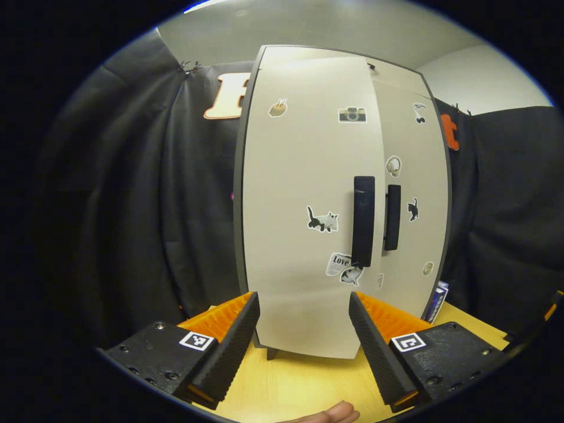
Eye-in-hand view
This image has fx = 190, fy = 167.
please estimate depth for pixel (252, 279)
[A] 35.2cm
[B] 24.7cm
[C] 17.4cm
A
Measure how far pixel (343, 100) and pixel (260, 168) are from each other.
[A] 86.2cm
[B] 21.7cm
[C] 43.2cm
[D] 172.0cm
B
Give the depth of pixel (175, 273) relative to the camera.
[A] 15.9cm
[B] 25.2cm
[C] 39.9cm
[D] 63.3cm
D
Pick the nearer of pixel (343, 100) and pixel (414, 282).
[A] pixel (414, 282)
[B] pixel (343, 100)
B
